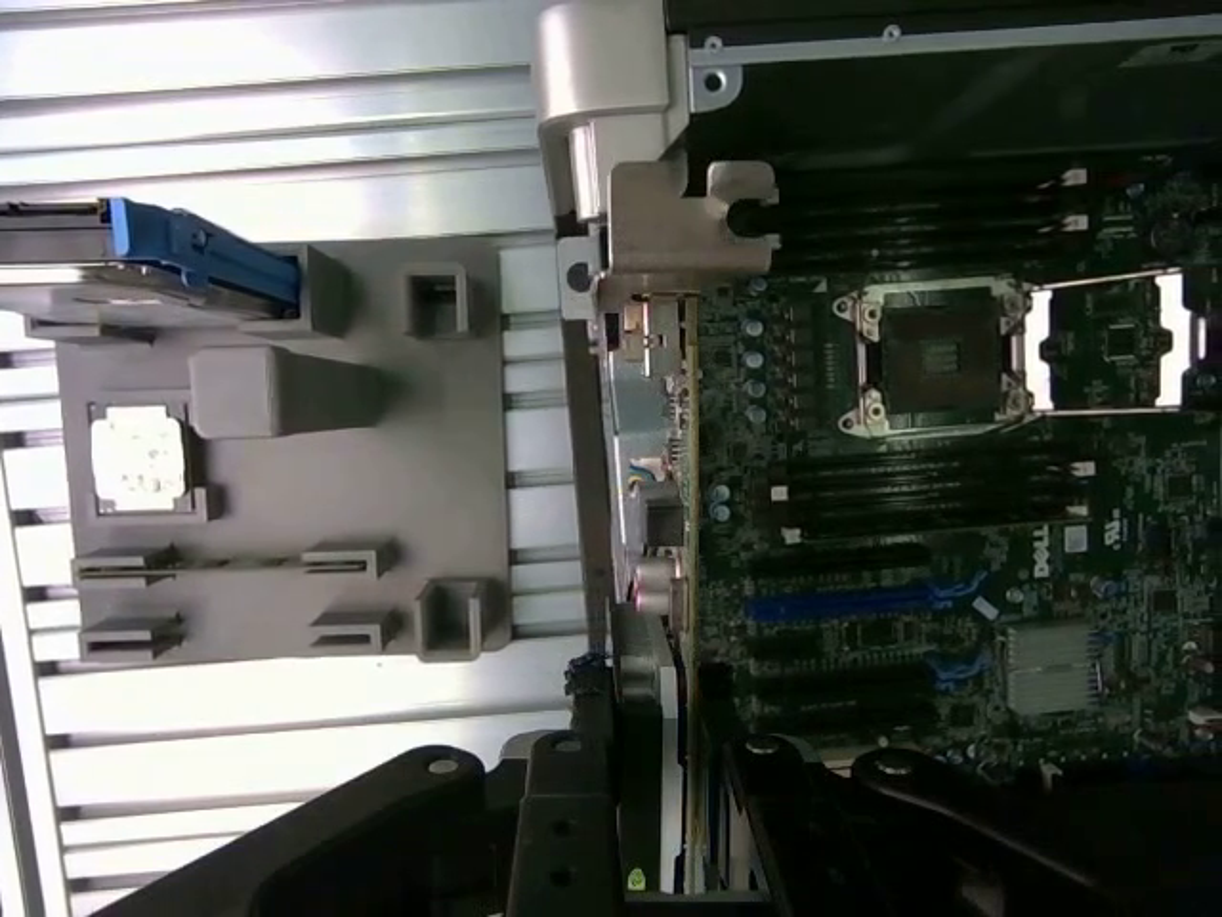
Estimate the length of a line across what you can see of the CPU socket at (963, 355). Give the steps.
True size ≈ 7.9 cm
Endpoints: (858, 361), (1022, 352)
Size in the image = √((1022 - 858)² + (361 - 352)²) = 164 px
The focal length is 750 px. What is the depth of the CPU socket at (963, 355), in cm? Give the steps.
Depth = focal length × true size / size in the image = 750 × 7.9 / 164 = 36.1 cm
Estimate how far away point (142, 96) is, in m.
0.364
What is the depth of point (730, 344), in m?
0.360
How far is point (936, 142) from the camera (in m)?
0.317
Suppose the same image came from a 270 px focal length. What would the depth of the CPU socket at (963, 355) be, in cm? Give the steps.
Depth = focal length × true size / size in the image = 270 × 7.9 / 164 = 13.0 cm
